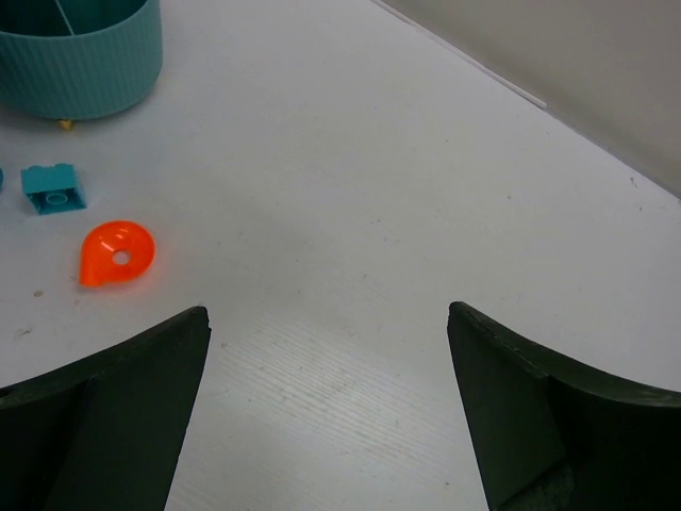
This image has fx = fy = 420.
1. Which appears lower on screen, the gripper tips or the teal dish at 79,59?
The gripper tips.
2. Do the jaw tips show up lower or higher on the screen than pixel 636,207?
Lower.
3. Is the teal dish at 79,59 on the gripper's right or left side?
Left.
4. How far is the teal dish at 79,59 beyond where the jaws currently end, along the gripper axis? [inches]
About 7.8 inches.
